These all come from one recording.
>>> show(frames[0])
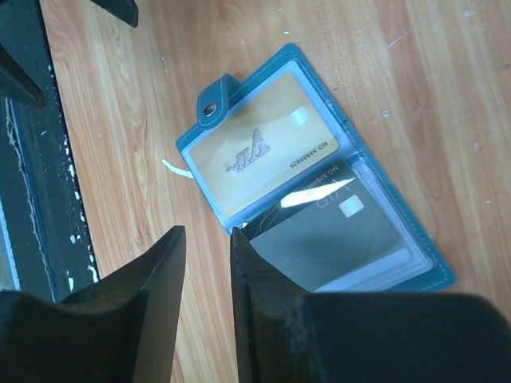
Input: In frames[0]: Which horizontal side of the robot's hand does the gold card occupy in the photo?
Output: right
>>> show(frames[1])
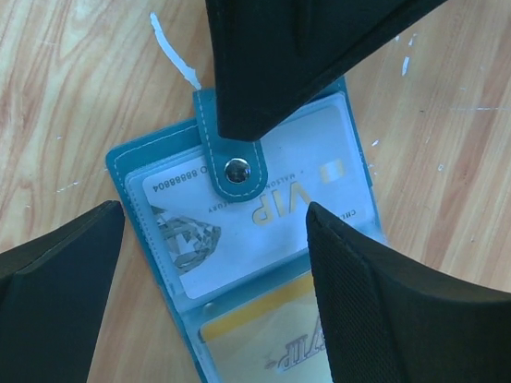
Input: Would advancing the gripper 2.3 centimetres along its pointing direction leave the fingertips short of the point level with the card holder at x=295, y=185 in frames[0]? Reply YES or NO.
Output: YES
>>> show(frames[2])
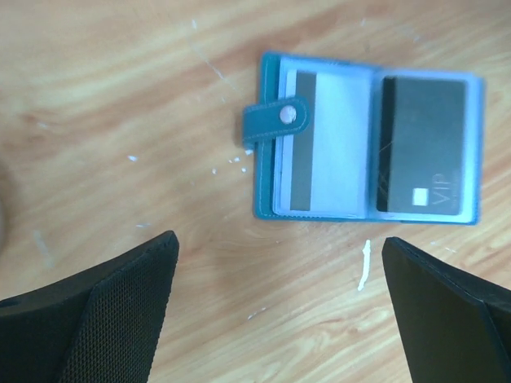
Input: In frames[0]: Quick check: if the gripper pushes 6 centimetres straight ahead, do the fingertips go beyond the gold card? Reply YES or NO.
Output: NO
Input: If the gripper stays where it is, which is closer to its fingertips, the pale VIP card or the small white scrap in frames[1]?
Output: pale VIP card
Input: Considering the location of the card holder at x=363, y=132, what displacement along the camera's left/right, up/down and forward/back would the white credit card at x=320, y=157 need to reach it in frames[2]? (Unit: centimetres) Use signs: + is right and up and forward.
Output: 2.8, 1.6, 0.5
